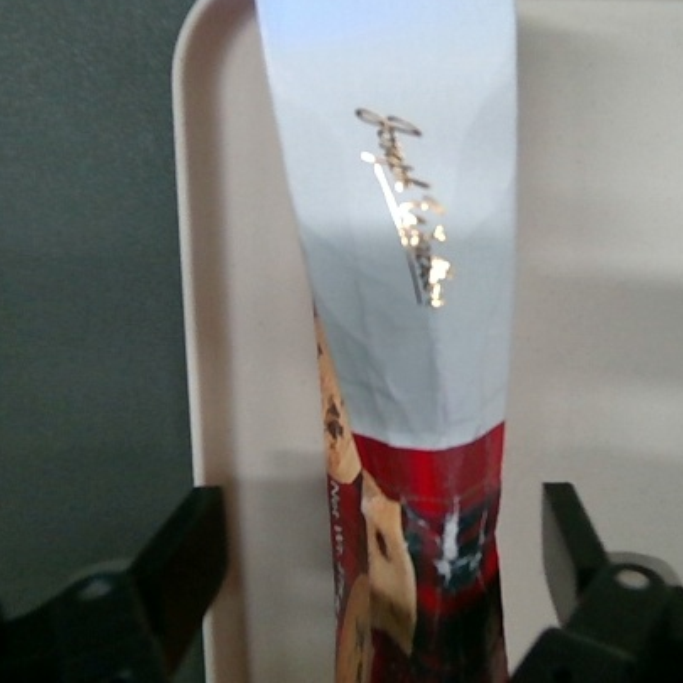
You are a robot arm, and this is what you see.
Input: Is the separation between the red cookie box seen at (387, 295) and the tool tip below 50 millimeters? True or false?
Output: false
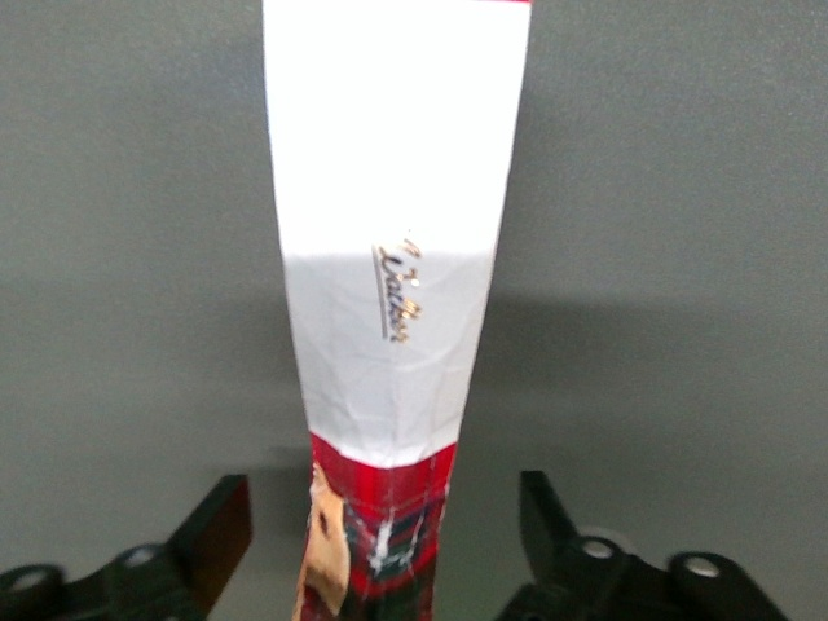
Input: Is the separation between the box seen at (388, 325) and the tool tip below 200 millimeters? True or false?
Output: true
